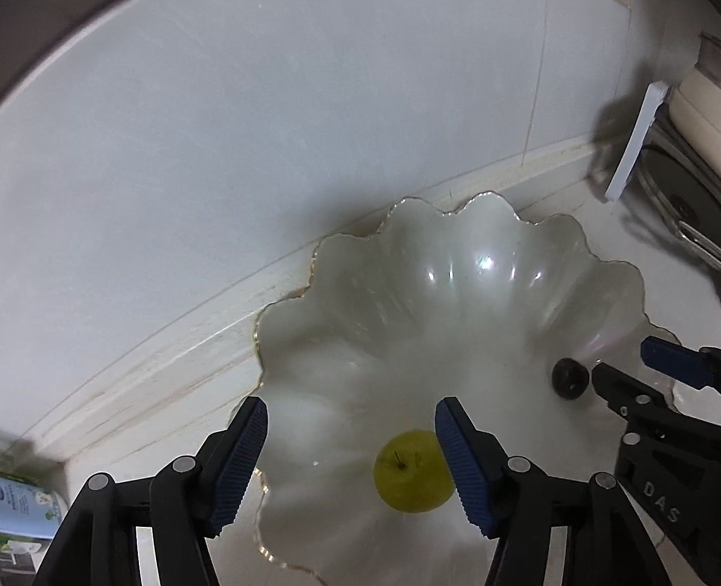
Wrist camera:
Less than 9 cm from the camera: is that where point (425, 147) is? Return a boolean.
false
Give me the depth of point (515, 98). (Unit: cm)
19.5 cm.
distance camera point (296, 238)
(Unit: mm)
Around 207 mm.
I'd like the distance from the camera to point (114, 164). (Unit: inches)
It's 4.2 in away.
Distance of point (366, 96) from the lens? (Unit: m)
Its depth is about 0.151 m.
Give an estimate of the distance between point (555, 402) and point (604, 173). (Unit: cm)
I'd say 34.3 cm.
